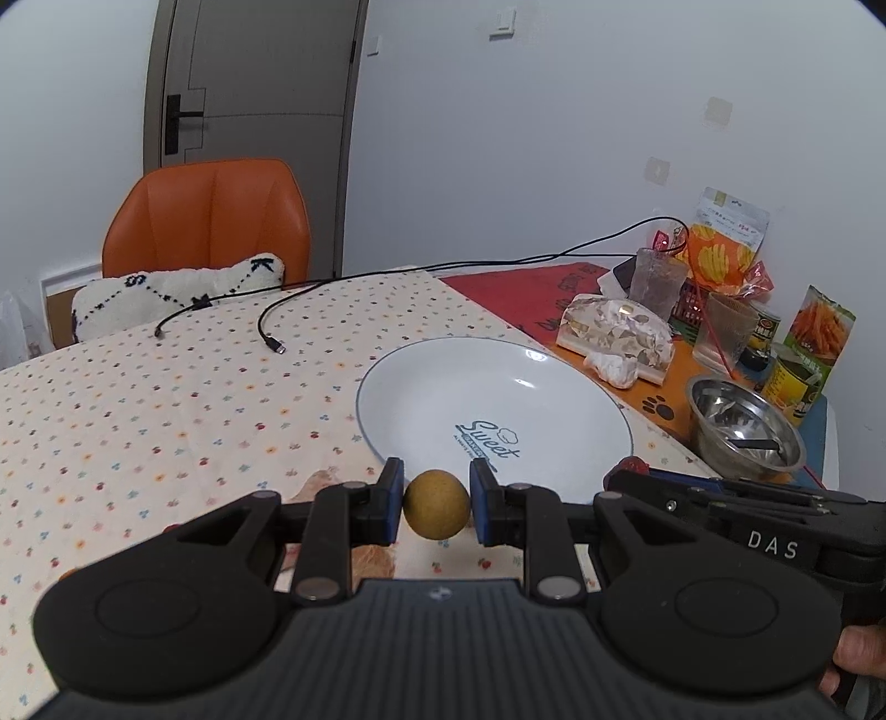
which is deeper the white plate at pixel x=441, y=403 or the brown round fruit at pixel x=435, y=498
the white plate

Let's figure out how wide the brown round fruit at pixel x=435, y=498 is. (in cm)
approx. 2.4 centimeters

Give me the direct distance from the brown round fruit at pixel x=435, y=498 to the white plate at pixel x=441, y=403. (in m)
approx. 0.205 meters

